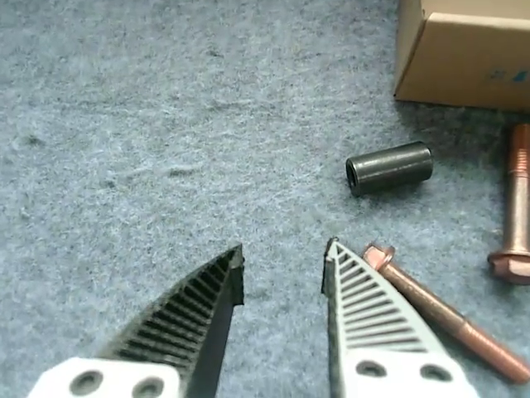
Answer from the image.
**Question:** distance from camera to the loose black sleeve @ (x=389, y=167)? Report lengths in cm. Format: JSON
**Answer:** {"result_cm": 16.3}

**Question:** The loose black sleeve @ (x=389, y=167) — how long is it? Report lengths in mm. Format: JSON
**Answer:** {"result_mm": 37}

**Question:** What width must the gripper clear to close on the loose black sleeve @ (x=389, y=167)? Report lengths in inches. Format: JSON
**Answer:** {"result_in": 0.7}

